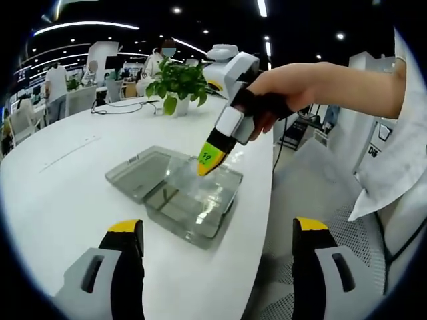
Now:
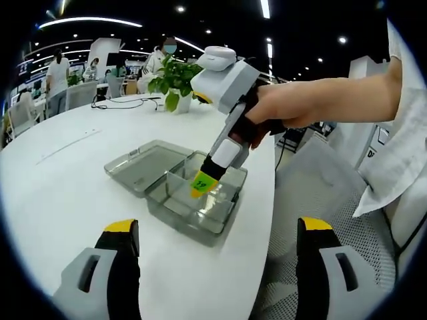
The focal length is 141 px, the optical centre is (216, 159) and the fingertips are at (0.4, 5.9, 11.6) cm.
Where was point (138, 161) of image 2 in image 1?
[137, 168]
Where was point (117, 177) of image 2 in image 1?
[117, 184]
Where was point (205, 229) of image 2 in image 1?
[199, 234]
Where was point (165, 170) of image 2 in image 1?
[164, 176]
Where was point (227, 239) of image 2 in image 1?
[222, 242]
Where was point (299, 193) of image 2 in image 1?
[295, 194]
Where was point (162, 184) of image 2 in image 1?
[160, 190]
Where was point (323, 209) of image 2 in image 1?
[318, 211]
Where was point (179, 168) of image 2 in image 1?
[177, 173]
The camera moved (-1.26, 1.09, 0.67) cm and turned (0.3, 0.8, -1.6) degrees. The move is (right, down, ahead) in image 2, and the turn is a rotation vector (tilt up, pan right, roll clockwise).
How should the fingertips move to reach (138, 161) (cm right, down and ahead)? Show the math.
Match in image 1: (137, 168)
Lens distortion: too large to triangulate
Depth ≈ 25.3 cm
Right of the camera ≈ -15.8 cm
Down from the camera ≈ 0.5 cm
From the fingertips = (right, down, depth) − fingertips = (-15.8, 0.5, 25.3) − (0.4, 5.9, 11.6) = (-16.2, -5.4, 13.7) cm
If I closed now, would that point be between the fingertips? no
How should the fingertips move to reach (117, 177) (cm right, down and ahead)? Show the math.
Match in image 1: (117, 184)
Lens distortion: too large to triangulate
Depth ≈ 19.4 cm
Right of the camera ≈ -16.9 cm
Down from the camera ≈ 3.0 cm
From the fingertips = (right, down, depth) − fingertips = (-16.9, 3.0, 19.4) − (0.4, 5.9, 11.6) = (-17.3, -2.9, 7.8) cm
If I closed now, would that point be between the fingertips? no
